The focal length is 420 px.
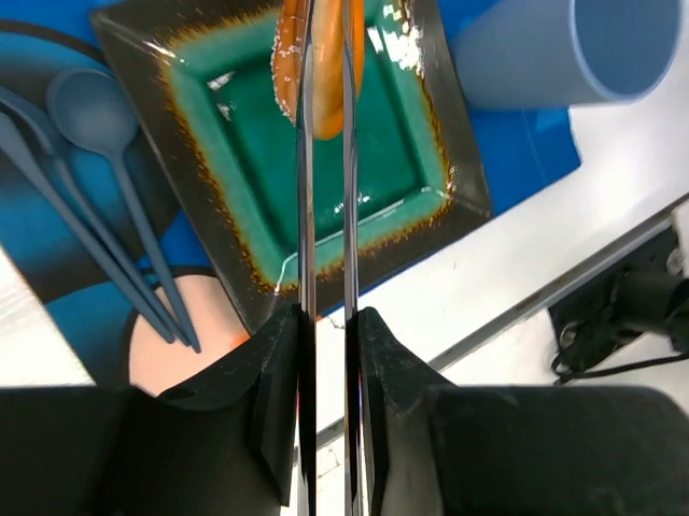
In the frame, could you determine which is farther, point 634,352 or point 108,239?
point 634,352

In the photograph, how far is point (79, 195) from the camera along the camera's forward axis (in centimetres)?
23.1

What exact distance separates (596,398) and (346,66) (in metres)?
0.144

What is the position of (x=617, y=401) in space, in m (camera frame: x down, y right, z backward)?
(0.011, 0.022, -0.033)

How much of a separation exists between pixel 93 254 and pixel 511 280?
12.91 inches

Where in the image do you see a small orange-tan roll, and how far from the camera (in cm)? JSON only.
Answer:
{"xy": [326, 102], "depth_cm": 15.9}

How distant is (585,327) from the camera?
42.2cm

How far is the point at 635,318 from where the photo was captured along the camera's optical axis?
15.93 inches

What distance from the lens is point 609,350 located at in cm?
44.4

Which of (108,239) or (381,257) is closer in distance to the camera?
(108,239)

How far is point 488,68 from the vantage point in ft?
0.865

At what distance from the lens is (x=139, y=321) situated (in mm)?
259

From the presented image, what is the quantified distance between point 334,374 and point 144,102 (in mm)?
223

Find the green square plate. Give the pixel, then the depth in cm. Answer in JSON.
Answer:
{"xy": [452, 204], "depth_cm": 31.6}

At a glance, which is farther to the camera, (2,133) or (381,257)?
(381,257)

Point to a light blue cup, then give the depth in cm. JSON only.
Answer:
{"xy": [538, 54], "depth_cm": 22.3}

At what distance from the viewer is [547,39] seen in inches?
8.44

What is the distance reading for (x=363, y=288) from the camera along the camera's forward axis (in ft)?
0.969

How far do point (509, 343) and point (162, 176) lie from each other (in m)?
0.323

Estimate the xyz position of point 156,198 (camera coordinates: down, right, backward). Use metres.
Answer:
(-0.039, -0.114, -0.250)
